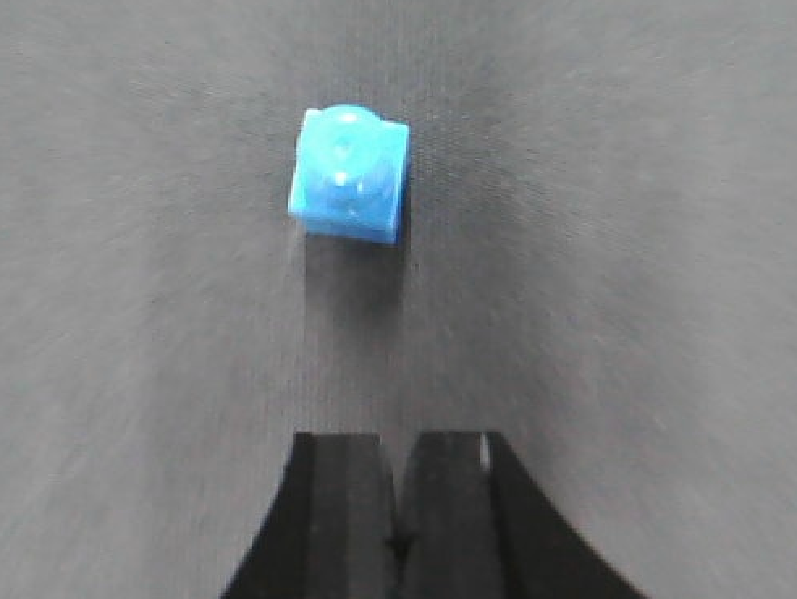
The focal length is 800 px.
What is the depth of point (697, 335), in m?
0.269
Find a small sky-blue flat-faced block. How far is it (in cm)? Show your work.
Position in the image: (350, 172)
Opposite edges: (295, 163), (404, 179)
Apparent size = sqrt((404 - 295)^2 + (179 - 163)^2) = 110 px
Actual size ≈ 3.2 cm
Depth = focal length * actual size / apparent size = 800 * 3.2 / 110 = 23.3 cm
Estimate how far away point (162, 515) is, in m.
0.264
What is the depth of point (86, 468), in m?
0.267
